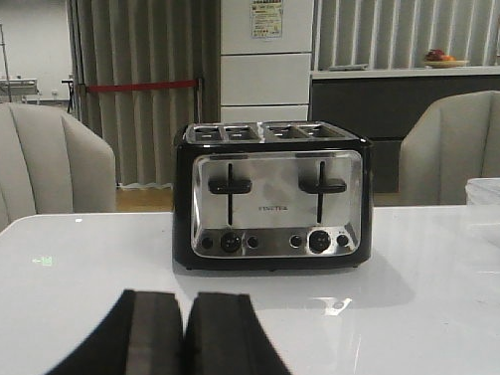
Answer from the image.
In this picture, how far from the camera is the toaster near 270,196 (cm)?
~62.3 cm.
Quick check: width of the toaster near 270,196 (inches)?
~9.8 in.
